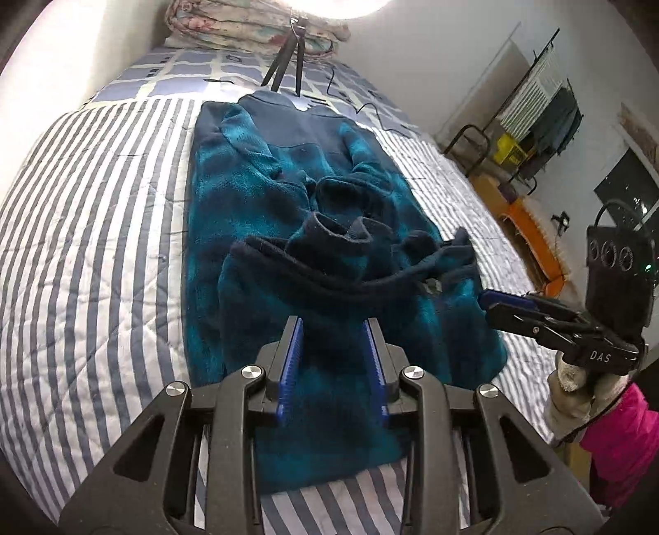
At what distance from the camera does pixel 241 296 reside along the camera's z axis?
136 mm

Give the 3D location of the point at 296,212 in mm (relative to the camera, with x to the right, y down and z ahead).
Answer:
(-28, -44, 214)

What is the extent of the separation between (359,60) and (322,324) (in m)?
1.97

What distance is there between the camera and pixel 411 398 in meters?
0.07

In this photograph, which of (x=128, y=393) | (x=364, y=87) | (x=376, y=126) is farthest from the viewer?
(x=364, y=87)

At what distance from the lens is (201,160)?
22.4cm

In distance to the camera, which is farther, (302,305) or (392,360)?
(302,305)

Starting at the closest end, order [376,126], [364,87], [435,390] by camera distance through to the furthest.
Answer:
[435,390] → [376,126] → [364,87]

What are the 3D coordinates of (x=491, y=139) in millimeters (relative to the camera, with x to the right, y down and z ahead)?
(1676, -1278, 1982)

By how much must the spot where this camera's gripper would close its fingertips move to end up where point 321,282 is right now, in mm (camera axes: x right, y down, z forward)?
(-4, -24, 9)

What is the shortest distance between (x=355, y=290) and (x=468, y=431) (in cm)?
10.0

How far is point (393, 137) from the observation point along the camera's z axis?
56.7 centimetres

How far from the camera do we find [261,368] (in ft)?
0.25

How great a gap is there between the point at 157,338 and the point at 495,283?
48.4 cm

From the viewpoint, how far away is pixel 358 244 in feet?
0.46

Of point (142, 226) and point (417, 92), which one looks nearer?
point (142, 226)

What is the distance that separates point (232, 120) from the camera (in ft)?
0.89

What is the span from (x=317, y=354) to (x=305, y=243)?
68 millimetres

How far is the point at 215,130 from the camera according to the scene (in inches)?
10.28

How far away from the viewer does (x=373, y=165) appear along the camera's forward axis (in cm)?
31.5

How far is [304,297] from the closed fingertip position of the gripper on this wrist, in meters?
0.02

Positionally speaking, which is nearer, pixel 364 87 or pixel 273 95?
pixel 273 95

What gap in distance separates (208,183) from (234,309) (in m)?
0.13

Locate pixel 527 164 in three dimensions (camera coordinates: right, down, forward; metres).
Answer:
(2.302, -1.148, 2.096)

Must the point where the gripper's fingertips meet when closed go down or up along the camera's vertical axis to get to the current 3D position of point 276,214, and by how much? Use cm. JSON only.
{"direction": "up", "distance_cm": 7.6}

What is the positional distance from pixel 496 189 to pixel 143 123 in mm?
2370

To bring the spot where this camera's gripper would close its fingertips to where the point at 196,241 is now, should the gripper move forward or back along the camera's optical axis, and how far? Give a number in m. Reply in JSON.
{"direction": "forward", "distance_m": 0.050}
